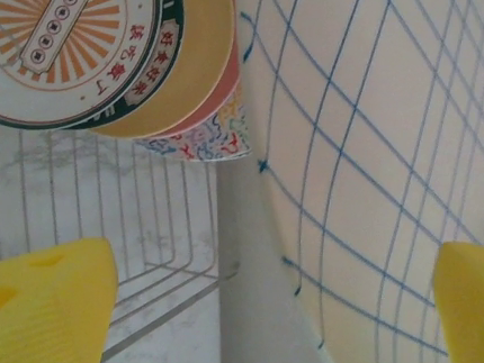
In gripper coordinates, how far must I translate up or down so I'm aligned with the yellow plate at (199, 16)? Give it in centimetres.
down 3.1 centimetres
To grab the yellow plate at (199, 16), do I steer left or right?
left
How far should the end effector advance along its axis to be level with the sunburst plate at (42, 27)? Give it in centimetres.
25.7 centimetres
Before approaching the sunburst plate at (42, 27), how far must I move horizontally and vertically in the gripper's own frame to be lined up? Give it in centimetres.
left 18.1 centimetres / down 2.7 centimetres
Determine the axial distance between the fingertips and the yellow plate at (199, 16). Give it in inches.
12.0 inches
